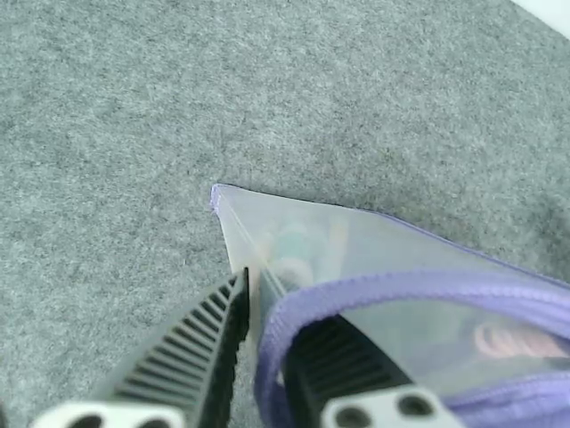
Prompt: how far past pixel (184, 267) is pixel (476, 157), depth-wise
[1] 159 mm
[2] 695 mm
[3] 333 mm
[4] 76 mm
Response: [4] 76 mm

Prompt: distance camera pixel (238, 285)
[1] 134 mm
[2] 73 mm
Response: [1] 134 mm

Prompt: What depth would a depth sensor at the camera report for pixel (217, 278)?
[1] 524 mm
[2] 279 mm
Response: [2] 279 mm

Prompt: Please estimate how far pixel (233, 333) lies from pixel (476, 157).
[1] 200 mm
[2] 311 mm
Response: [2] 311 mm

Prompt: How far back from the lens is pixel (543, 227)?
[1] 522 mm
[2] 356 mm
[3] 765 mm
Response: [2] 356 mm

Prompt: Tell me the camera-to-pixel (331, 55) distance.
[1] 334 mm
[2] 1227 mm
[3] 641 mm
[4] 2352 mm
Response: [1] 334 mm

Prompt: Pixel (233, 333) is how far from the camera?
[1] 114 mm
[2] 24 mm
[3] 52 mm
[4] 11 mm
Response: [1] 114 mm

